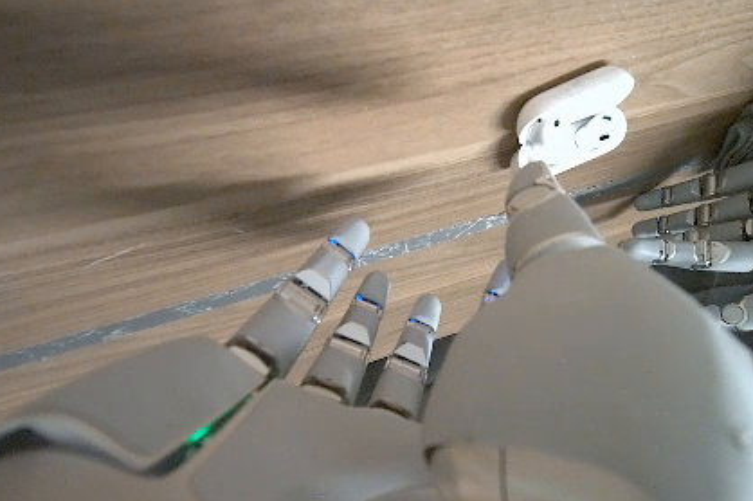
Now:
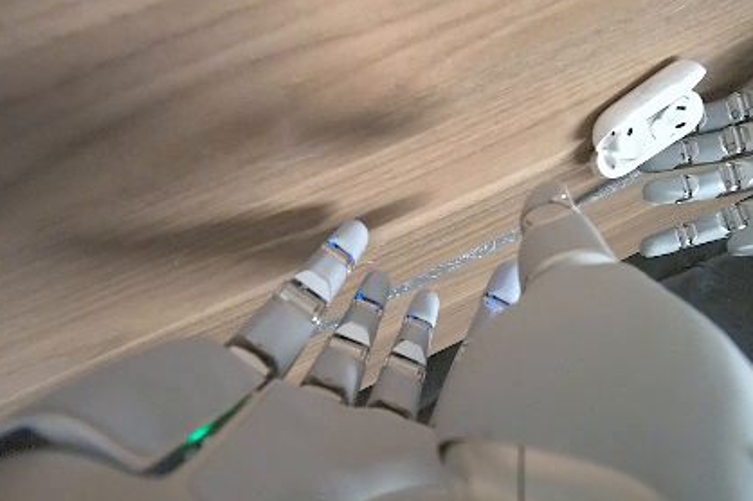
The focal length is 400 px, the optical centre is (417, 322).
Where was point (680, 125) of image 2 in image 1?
[603, 137]
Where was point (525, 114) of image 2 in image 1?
[422, 75]
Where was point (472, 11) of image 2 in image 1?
out of view
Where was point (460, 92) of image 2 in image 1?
[326, 11]
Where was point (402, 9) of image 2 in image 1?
out of view
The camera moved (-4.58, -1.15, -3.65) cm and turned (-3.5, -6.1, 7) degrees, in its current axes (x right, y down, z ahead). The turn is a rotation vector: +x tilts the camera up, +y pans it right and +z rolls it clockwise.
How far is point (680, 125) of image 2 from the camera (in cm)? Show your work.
Match in image 1: (603, 137)
Lens distortion: small, but non-square pixels can throw off triangulation
Estimated depth ≈ 23.4 cm
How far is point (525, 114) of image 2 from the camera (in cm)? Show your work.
Match in image 1: (422, 75)
Lens distortion: small, but non-square pixels can throw off triangulation
Estimated depth ≈ 19.7 cm
